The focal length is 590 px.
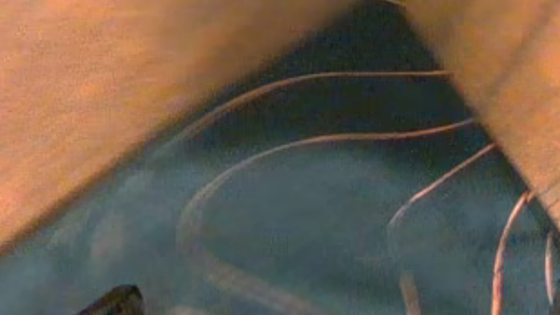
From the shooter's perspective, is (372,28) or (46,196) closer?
(372,28)

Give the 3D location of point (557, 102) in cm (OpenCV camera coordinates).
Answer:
(7.3, -1.4, 14.6)

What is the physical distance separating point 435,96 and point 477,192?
2.8cm

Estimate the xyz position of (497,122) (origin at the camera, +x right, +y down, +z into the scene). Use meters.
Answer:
(0.058, -0.009, 0.151)

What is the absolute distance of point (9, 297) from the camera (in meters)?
0.187

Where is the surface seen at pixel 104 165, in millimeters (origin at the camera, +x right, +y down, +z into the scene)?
(-50, 2, 178)

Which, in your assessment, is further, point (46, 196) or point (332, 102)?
point (46, 196)

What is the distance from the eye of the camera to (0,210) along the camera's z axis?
0.611 feet

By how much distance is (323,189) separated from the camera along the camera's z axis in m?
0.163

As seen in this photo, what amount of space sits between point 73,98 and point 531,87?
0.427ft

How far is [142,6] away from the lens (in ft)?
0.568

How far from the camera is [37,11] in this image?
0.593ft

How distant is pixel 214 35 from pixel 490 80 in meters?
0.077

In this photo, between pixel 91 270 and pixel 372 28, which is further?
pixel 91 270

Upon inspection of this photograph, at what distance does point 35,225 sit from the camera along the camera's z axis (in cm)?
18.4

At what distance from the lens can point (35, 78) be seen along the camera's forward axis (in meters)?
0.182

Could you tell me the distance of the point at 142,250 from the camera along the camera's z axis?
0.578 ft

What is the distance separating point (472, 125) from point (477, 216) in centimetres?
2.4

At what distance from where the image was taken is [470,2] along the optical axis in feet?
0.494

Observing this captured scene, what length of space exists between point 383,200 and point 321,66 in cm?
4.0
